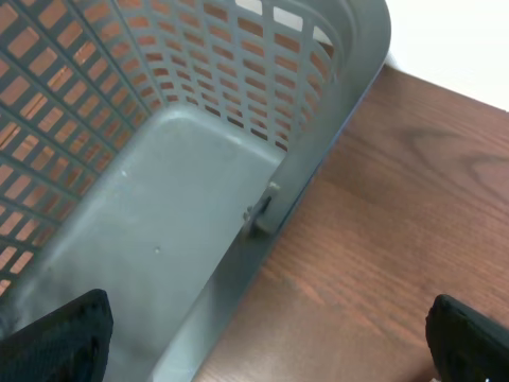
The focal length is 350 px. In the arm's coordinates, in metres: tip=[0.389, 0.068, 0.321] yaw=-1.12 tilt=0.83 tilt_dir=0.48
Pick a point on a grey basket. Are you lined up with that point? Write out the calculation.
Grey basket: at (173, 102)
Where the gripper would land if lowered vertically: (280, 322)
Offset right in the picture ≈ -0.142 m
Offset up in the picture ≈ 0.273 m
Picture right, in the arm's axes = (cos(yaw), sin(yaw)) = (cos(-1.12), sin(-1.12)) = (0.436, -0.900)
Picture up, in the arm's axes = (-sin(yaw), cos(yaw)) = (0.900, 0.436)
Move = offset right × picture right + offset up × picture up = -0.142 × (0.436, -0.900) + 0.273 × (0.900, 0.436) = (0.184, 0.247) m
Target = tip + move = (0.389, 0.068) + (0.184, 0.247) = (0.573, 0.315) m
Length of the move = √(0.184² + 0.247²) = 0.308 m
Lined up (within 0.02 m)? 0.308 ≥ 0.02, so no
